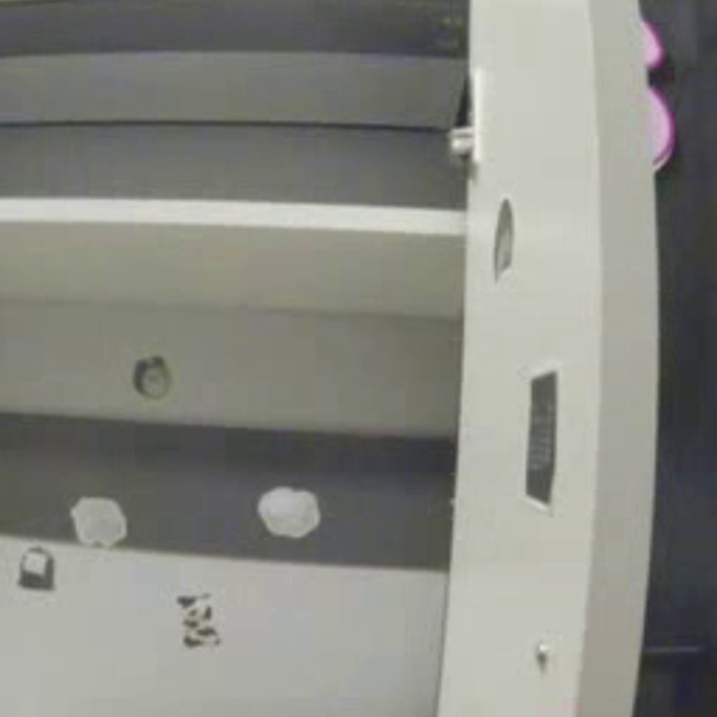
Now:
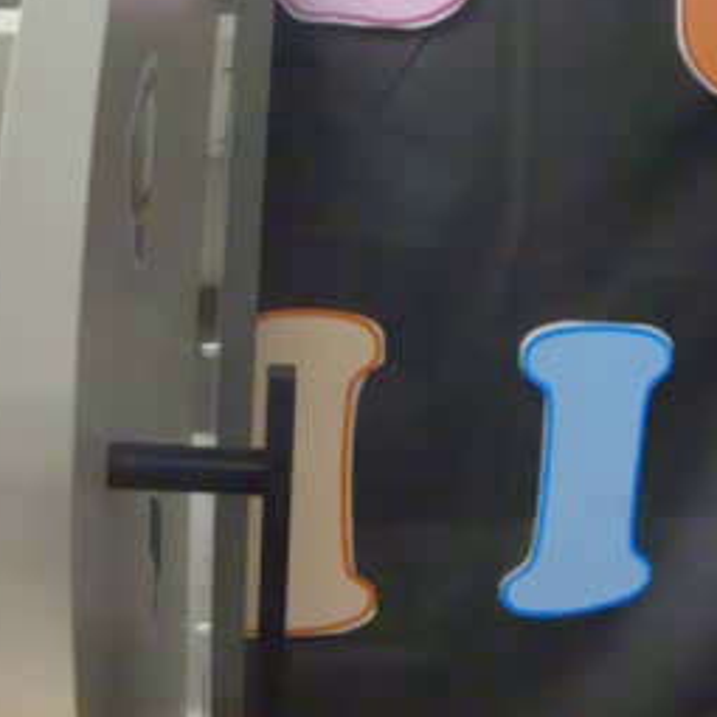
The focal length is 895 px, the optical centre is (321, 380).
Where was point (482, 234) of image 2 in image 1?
[689, 383]
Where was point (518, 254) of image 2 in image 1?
out of view
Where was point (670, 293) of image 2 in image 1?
out of view
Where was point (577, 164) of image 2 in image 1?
out of view
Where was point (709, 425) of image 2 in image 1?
out of view
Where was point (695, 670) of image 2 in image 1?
out of view
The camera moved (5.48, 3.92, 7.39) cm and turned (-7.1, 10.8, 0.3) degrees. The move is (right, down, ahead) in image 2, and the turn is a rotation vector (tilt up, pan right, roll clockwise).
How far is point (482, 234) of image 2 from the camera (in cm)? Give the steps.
In image 1: (689, 383)
Lens distortion: too large to triangulate
Estimated depth ≈ 72.6 cm
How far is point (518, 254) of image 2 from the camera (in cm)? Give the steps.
In image 1: out of view, so can't triangulate
Estimated depth ≈ 73.1 cm
